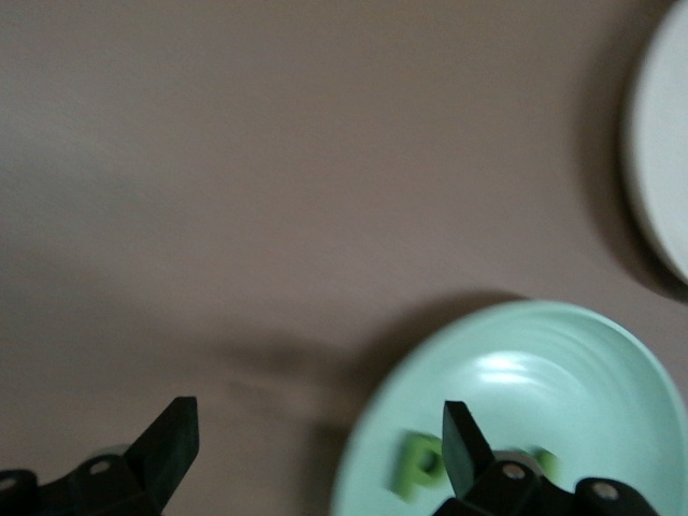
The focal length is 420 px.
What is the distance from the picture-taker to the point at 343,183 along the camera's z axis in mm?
210

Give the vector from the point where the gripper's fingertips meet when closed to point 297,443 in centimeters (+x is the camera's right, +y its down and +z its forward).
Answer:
(-1.4, 2.7, 4.0)

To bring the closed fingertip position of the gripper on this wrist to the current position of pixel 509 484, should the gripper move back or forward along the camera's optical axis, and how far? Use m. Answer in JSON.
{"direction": "back", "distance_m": 0.064}

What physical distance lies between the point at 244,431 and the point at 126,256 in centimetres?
9.8

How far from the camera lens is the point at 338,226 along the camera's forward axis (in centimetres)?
20.9

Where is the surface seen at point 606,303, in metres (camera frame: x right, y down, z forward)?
(0.160, 0.025, 0.255)

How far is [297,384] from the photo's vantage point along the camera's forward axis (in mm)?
204

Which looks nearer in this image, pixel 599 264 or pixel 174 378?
pixel 174 378

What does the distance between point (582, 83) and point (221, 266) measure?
0.234 metres

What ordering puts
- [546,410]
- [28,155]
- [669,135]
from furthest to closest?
[669,135] → [546,410] → [28,155]

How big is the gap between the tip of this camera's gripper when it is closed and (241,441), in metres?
0.057

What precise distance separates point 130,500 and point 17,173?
154mm

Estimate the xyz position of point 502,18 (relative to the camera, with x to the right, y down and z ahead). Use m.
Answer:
(0.088, -0.139, 0.235)

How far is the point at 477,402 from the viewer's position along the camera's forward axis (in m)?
0.226

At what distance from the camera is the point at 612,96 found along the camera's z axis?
0.835ft

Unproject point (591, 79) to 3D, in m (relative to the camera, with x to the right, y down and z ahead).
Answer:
(0.148, -0.111, 0.251)

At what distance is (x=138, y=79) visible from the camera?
0.186m

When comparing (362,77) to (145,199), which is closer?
(145,199)

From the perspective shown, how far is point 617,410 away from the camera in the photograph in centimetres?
23.9

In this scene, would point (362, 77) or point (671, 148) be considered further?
point (671, 148)

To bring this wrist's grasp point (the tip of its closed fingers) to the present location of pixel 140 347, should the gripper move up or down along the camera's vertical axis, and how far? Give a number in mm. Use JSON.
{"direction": "up", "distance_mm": 24}

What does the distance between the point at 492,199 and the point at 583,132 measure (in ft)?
0.249

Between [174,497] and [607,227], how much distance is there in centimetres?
28.0

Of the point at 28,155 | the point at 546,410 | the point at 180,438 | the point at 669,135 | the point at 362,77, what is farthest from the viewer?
the point at 669,135

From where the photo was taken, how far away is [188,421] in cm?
14.3

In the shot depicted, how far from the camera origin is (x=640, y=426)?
239 mm

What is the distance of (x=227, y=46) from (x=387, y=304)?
148 mm
